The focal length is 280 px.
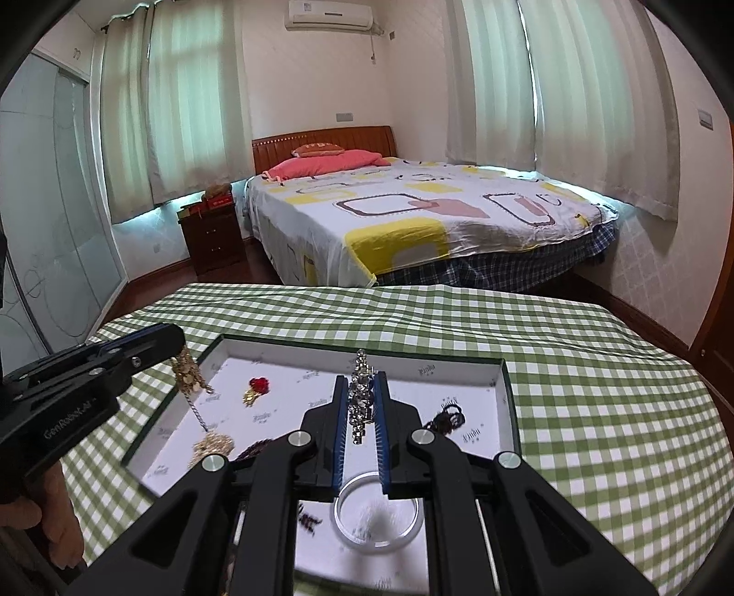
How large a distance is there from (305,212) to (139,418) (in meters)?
0.600

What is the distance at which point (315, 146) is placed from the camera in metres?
1.947

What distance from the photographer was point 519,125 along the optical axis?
1167 millimetres

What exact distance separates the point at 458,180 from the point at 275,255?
923mm

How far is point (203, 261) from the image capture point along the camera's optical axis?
1951mm

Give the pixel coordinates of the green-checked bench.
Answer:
[596, 390]

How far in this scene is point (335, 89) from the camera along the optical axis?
2.027 metres

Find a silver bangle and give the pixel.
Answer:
(376, 515)

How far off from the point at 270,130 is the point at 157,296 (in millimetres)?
1692

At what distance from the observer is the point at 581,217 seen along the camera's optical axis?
826 mm

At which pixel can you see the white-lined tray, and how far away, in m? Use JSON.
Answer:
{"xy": [499, 390], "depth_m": 0.244}

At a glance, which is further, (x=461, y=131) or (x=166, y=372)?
(x=461, y=131)

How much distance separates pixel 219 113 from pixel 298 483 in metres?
2.597

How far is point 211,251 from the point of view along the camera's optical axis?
1.944 metres

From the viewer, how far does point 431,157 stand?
2121 mm

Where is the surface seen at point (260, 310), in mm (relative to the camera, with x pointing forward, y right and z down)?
(438, -159, -8)

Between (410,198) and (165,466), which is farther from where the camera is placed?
(410,198)

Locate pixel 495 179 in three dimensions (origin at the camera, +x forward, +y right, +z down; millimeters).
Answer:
(1175, 685, -679)

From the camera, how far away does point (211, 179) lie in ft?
6.263

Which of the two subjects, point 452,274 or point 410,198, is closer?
point 452,274
